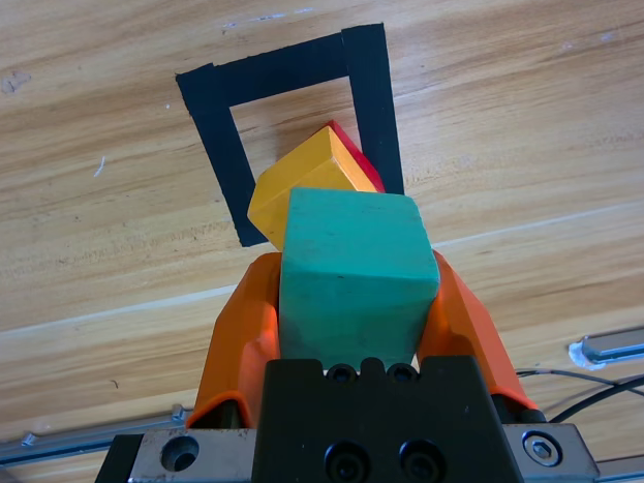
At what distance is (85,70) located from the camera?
0.636 feet

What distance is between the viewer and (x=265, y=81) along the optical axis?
0.656ft

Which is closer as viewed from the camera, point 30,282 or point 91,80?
point 91,80

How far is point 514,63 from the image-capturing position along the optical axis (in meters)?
0.200

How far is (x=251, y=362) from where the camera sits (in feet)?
0.321

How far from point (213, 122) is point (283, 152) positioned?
0.039 metres

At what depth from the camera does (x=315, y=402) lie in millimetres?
73

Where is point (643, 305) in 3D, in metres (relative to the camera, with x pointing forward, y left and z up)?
(0.292, -0.233, -0.046)

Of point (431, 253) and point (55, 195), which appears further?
point (55, 195)

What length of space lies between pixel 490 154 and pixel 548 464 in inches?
7.27

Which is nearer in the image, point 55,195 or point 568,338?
point 55,195

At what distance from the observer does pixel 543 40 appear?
7.67 inches

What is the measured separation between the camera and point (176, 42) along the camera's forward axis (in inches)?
7.44

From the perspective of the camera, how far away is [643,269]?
274 millimetres

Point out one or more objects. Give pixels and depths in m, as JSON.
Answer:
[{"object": "tape", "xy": [366, 93], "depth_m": 0.205}, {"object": "green cube", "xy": [353, 275], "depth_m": 0.107}]

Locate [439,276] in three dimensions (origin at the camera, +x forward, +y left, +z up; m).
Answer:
(0.110, -0.032, -0.010)

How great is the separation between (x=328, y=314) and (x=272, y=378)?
40 millimetres
